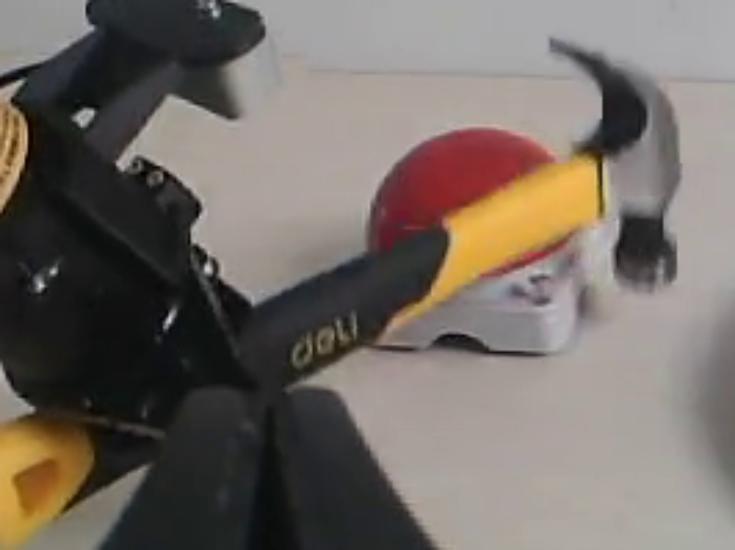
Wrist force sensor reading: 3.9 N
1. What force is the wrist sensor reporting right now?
The wrist sensor is reporting a force of 3.9 N.
2. What's the depth to the hammer at 471,252, in centimeters?
46 cm
3. Based on this photo, what's the distance between the hammer at 471,252 and the surface at 291,457, in centimeters?
36 cm
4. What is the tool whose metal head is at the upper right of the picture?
A claw hammer.
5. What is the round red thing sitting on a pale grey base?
It looks like a big domed push button.
6. Work out how far the surface at 291,457 is from the camera's viewpoint. In centimeters, please.
10 cm
7. What distance is the surface at 313,1 from the camera at, in centimeters?
84 cm
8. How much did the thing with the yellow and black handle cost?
Can't tell from a photo.
